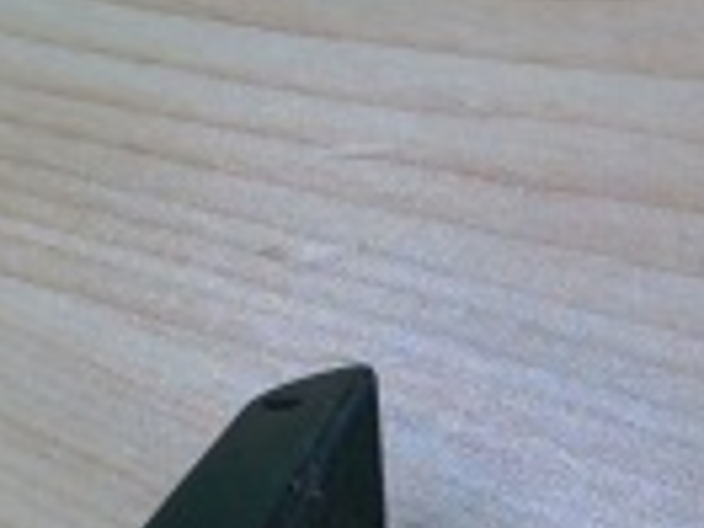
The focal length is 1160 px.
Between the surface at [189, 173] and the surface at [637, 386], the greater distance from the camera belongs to the surface at [189, 173].
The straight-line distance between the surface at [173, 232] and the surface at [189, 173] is 8 mm.
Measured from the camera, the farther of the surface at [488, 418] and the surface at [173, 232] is the surface at [173, 232].
